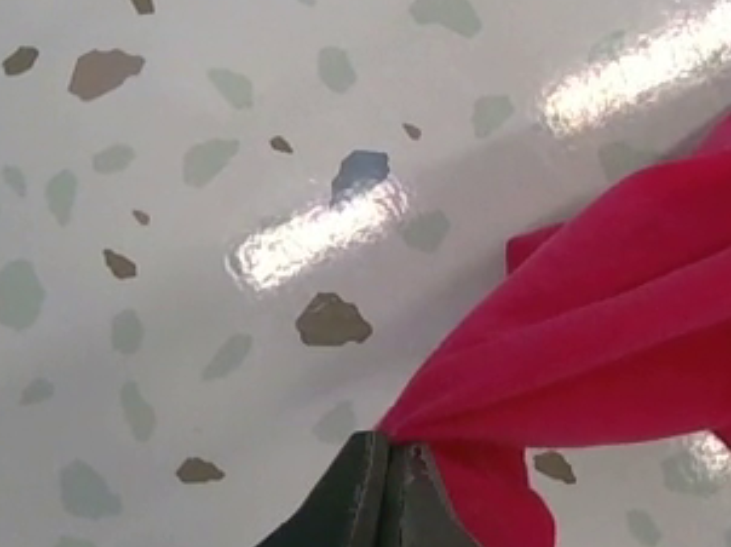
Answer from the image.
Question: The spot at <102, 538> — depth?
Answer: 267 millimetres

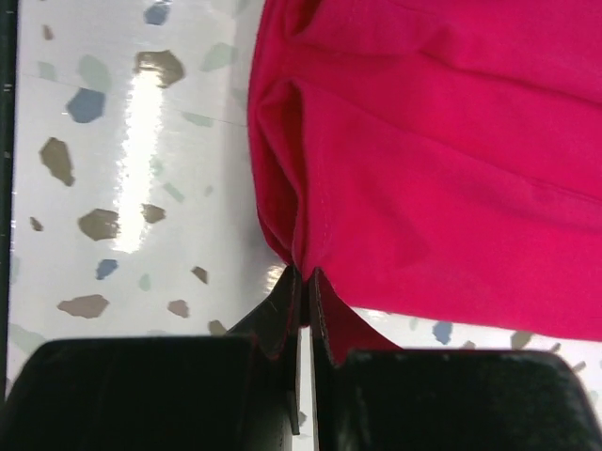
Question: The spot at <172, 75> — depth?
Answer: 150 millimetres

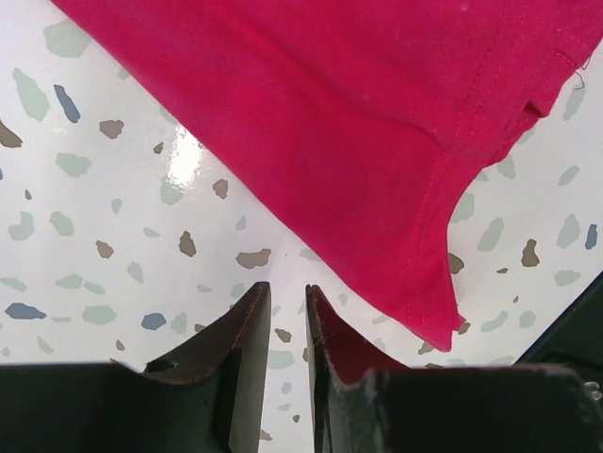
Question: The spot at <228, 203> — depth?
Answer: 187 millimetres

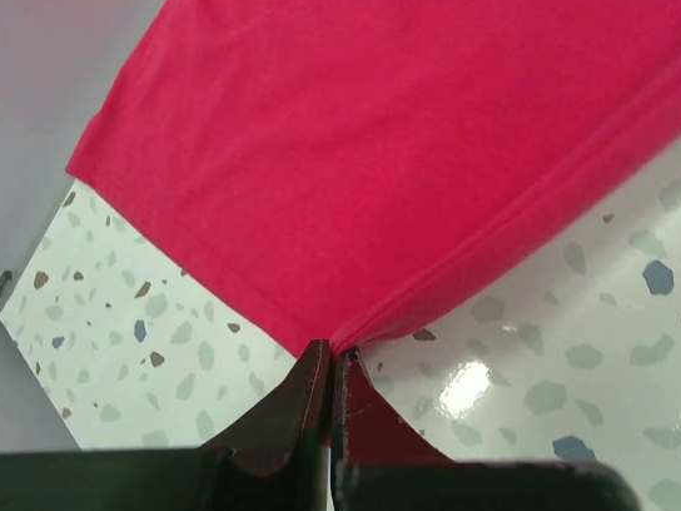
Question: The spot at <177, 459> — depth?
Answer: 33 millimetres

